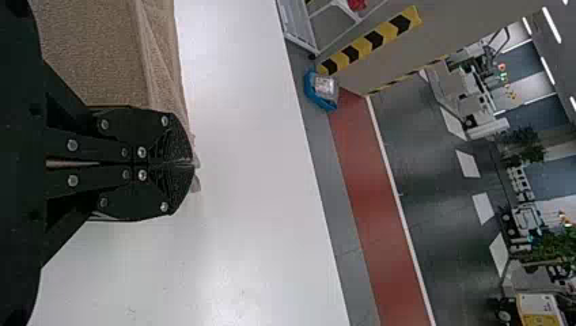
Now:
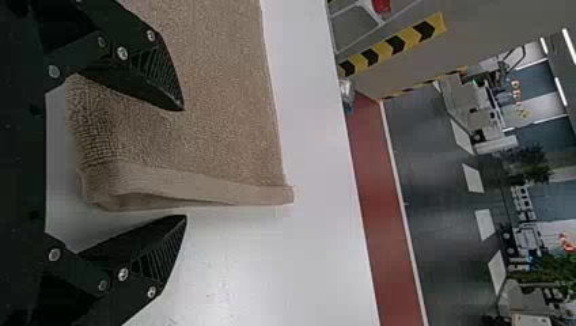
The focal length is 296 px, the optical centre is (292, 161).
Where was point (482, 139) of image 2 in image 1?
[474, 124]
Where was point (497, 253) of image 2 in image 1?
[498, 235]
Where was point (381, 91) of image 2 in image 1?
[366, 86]
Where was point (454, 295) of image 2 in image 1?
[456, 280]
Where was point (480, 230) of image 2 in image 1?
[478, 214]
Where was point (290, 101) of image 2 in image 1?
[242, 111]
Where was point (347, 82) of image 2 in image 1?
[330, 80]
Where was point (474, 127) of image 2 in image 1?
[465, 112]
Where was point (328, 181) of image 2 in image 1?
[285, 181]
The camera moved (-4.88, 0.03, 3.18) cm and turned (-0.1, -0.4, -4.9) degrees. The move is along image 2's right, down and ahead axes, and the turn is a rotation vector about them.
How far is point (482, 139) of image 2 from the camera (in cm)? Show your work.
Same point in image 1: (474, 124)
Lens distortion: small
With the camera's turn undone = (474, 124) rotated by (0.1, 0.4, 4.9) degrees = (479, 139)
Parallax in x = 479 − 482 = -3 px, too small to triangulate
Estimated depth ≈ 782.5 cm
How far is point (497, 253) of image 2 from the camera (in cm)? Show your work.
Same point in image 1: (498, 235)
Lens distortion: small
With the camera's turn undone = (498, 235) rotated by (0.1, 0.4, 4.9) degrees = (494, 252)
Parallax in x = 494 − 497 = -3 px, too small to triangulate
Estimated depth ≈ 630.8 cm
